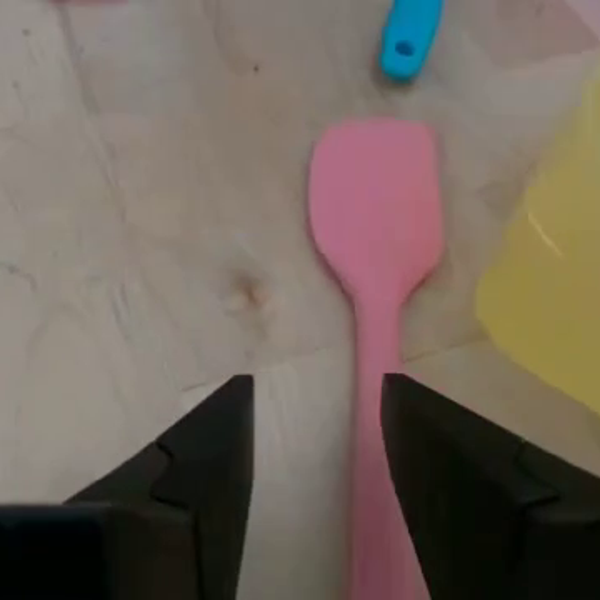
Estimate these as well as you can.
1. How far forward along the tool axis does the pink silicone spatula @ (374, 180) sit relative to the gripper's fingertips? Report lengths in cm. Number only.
7.3
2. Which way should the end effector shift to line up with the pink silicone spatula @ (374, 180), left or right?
right
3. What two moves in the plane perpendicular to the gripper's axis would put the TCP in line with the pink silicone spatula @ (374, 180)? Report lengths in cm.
right: 2.3, up: 3.2
